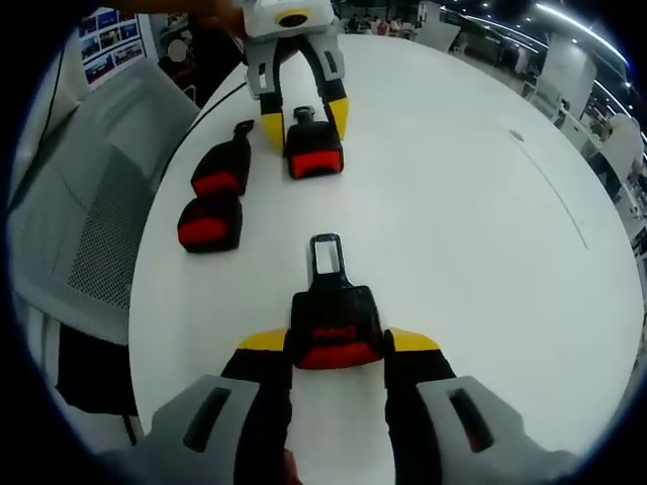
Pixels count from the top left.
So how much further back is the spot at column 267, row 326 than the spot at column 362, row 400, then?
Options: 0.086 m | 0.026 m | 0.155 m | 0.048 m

0.026 m

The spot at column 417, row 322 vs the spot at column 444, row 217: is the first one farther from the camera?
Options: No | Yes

No

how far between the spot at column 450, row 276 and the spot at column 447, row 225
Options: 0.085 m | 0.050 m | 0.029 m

0.050 m

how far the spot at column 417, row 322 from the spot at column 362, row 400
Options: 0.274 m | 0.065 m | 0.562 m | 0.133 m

0.065 m

